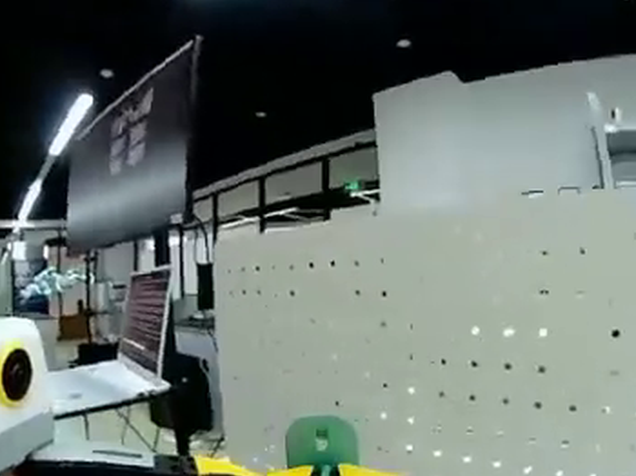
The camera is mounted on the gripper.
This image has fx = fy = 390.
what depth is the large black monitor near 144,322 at 80.2 cm
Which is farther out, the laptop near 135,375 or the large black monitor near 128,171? the laptop
